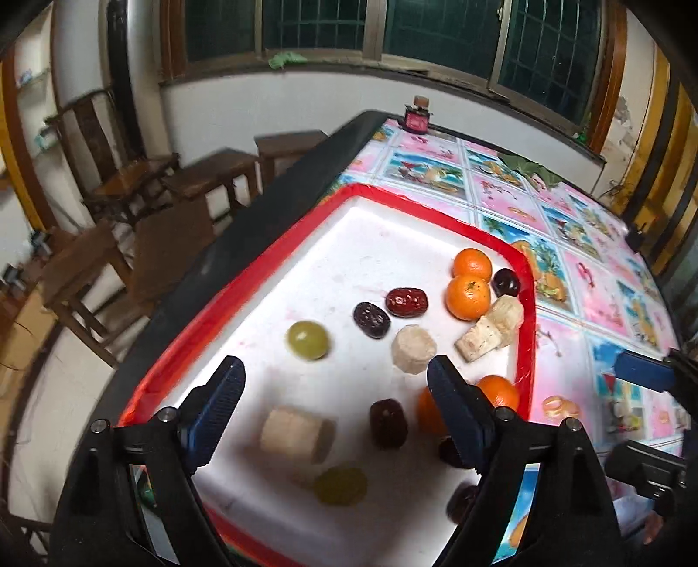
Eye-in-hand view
Q: Can I get the width of the green grape located at 306,337?
(1) 49 millimetres (2) 94 millimetres (3) 25 millimetres (4) 181 millimetres
A: 3
Q: closer to camera: the green grape located at 306,337 or the red-rimmed white tray located at 369,240?
(1) the green grape (2) the red-rimmed white tray
A: 1
